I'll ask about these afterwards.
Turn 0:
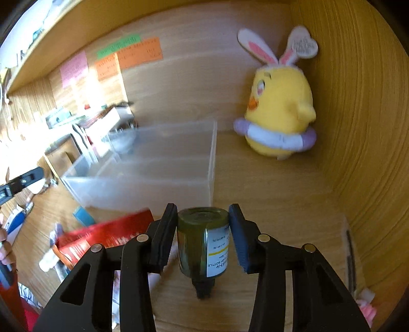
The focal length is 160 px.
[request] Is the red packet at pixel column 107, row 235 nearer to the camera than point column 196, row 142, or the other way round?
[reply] red packet at pixel column 107, row 235
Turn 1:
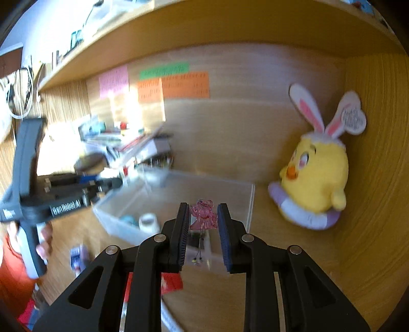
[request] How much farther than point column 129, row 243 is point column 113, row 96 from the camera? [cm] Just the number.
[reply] 15.6
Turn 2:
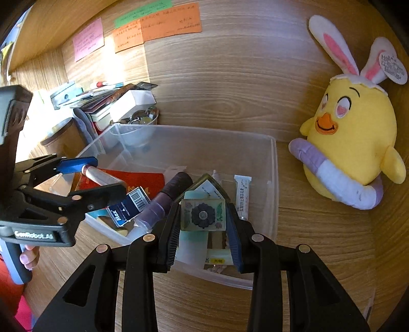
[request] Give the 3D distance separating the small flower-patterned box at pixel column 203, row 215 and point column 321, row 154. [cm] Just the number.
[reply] 14.0
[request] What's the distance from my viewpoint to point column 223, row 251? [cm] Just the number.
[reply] 11.1
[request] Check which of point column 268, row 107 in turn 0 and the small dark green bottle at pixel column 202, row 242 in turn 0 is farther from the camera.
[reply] point column 268, row 107 in turn 0
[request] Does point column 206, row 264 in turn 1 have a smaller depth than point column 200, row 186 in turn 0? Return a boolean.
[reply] false
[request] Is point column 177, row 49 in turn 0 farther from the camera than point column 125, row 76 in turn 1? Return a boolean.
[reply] false
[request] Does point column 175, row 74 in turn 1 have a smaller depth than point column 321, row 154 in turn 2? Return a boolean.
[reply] false
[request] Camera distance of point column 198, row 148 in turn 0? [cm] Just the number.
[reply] 31.6
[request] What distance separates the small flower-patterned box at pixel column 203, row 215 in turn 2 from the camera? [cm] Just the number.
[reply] 11.6
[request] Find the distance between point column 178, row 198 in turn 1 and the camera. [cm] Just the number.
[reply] 36.2
